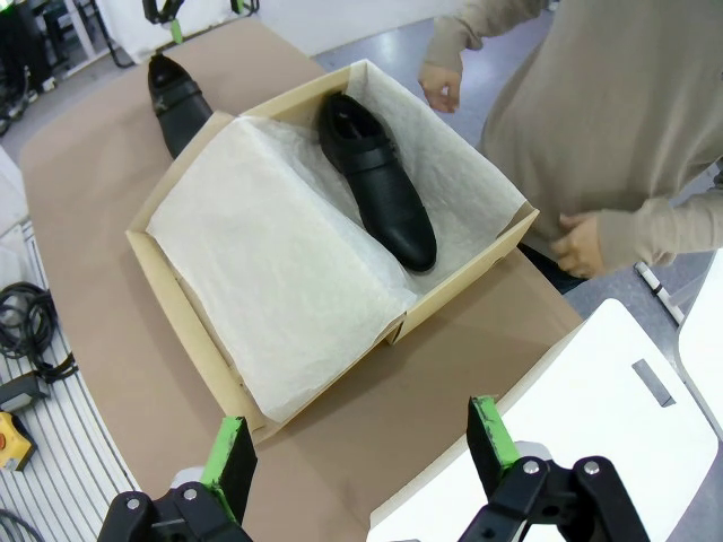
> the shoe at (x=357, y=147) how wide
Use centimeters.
7.2
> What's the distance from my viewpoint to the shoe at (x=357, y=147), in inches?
19.5
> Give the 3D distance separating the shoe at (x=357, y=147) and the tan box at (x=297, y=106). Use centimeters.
11.6
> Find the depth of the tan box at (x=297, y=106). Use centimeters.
52.8
